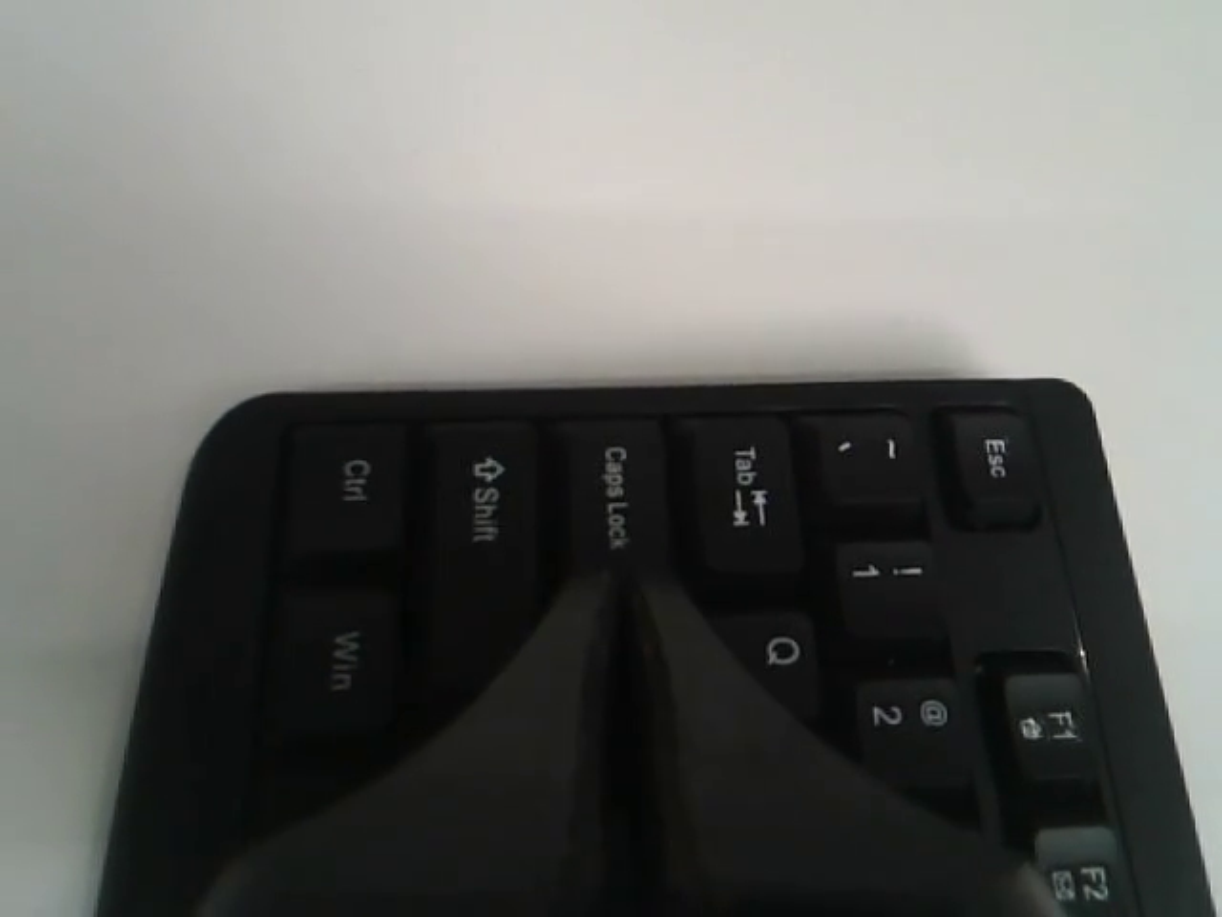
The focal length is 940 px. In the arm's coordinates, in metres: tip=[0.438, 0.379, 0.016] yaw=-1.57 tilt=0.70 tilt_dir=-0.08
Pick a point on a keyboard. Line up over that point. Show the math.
Keyboard: at (902, 553)
Where the gripper would land: (605, 693)
Offset right in the picture ≈ 0.040 m
Offset up in the picture ≈ 0.019 m
Picture right, in the arm's axes = (cos(yaw), sin(yaw)) = (cos(-1.57), sin(-1.57)) = (0.001, -1.000)
Picture up, in the arm's axes = (-sin(yaw), cos(yaw)) = (1.000, 0.001)
Move = offset right × picture right + offset up × picture up = 0.040 × (0.001, -1.000) + 0.019 × (1.000, 0.001) = (0.019, -0.040) m
New position = tip + move = (0.438, 0.379) + (0.019, -0.040) = (0.457, 0.339) m
Length of the move = √(0.019² + (-0.040)²) = 0.044 m
Already lined up (within 0.02 m)? 0.044 ≥ 0.02, so no
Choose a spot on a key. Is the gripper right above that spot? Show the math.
Key: at (346, 469)
Where the gripper would land: (605, 693)
Offset right in the picture ≈ -0.039 m
Offset up in the picture ≈ 0.029 m
Picture right, in the arm's axes = (cos(yaw), sin(yaw)) = (cos(-1.57), sin(-1.57)) = (0.001, -1.000)
Picture up, in the arm's axes = (-sin(yaw), cos(yaw)) = (1.000, 0.001)
Move = offset right × picture right + offset up × picture up = -0.039 × (0.001, -1.000) + 0.029 × (1.000, 0.001) = (0.029, 0.039) m
New position = tip + move = (0.438, 0.379) + (0.029, 0.039) = (0.467, 0.418) m
Length of the move = √(0.029² + 0.039²) = 0.049 m
Lined up (within 0.02 m)? 0.049 ≥ 0.02, so no
